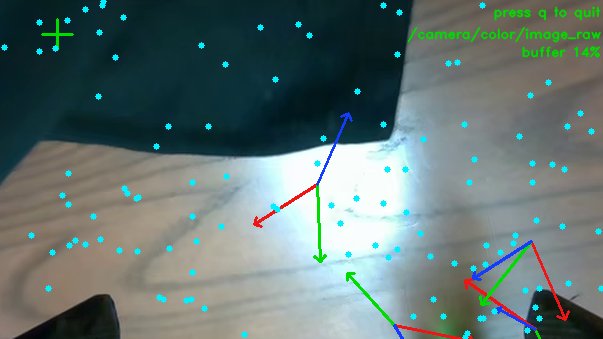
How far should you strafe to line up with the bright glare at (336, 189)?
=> Right by 0.8 cm
